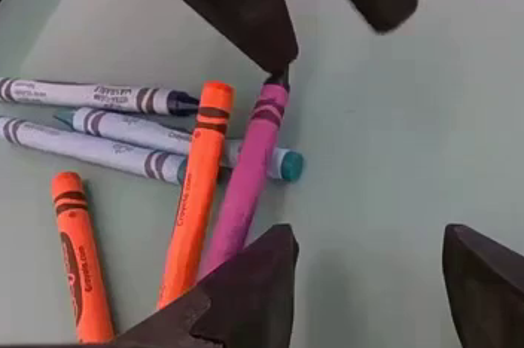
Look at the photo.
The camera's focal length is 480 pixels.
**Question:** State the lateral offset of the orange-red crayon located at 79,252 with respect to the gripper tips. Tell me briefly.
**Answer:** 81 millimetres left, roughly.

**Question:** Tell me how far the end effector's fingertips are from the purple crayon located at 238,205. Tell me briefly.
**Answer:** About 37 millimetres.

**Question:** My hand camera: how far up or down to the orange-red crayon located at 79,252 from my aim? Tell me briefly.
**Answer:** Go 15 millimetres down.

